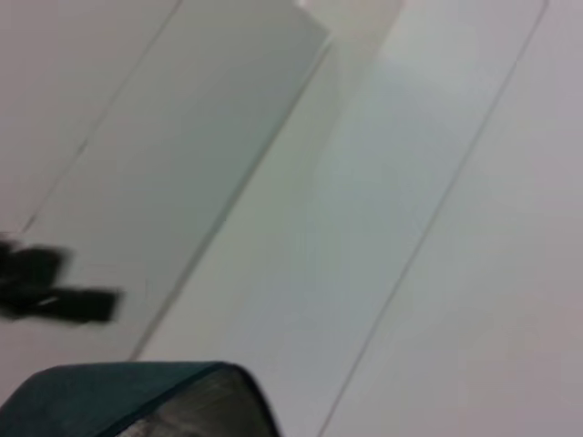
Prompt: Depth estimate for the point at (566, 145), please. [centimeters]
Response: About 50.0 cm.

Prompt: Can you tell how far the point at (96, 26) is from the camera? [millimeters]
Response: It's about 1160 mm away.

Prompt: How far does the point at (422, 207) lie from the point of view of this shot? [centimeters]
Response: 62.5 cm, roughly.

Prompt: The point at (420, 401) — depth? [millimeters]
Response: Roughly 493 mm.

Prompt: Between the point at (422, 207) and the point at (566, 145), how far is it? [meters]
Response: Just about 0.168 m.

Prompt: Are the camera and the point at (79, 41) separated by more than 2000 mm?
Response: no

